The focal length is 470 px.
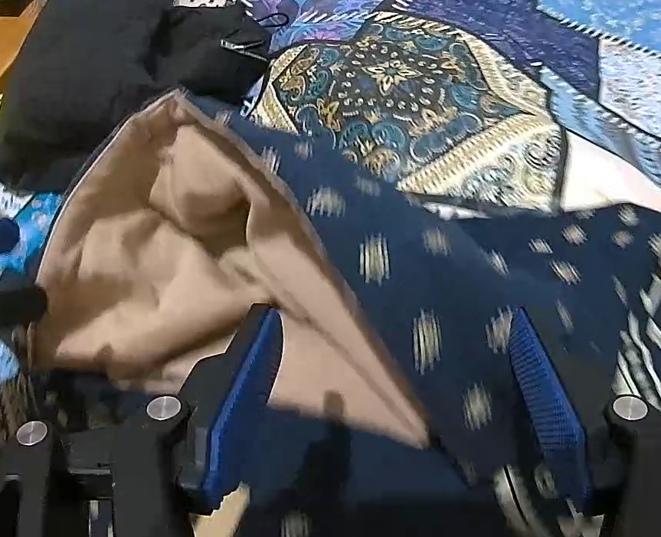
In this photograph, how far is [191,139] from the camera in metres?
0.191

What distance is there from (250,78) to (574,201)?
0.266 metres

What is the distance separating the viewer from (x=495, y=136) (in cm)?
25.7

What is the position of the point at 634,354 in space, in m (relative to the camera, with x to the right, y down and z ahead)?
(0.129, 0.042, 0.173)

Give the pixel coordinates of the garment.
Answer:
[445,290]

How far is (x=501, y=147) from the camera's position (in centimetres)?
25.3

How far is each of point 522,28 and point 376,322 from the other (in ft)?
1.262

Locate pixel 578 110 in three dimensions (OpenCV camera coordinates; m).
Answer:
(0.207, -0.129, 0.340)

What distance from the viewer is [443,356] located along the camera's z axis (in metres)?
0.169

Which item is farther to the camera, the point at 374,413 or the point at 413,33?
the point at 413,33

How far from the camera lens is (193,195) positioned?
0.198 metres

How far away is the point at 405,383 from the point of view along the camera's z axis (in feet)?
0.566

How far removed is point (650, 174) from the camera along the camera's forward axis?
312 millimetres

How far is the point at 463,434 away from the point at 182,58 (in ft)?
1.054

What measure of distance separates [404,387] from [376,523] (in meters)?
0.054

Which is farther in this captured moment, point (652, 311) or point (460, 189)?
point (460, 189)

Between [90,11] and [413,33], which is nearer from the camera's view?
[413,33]

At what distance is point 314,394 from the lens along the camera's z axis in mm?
197
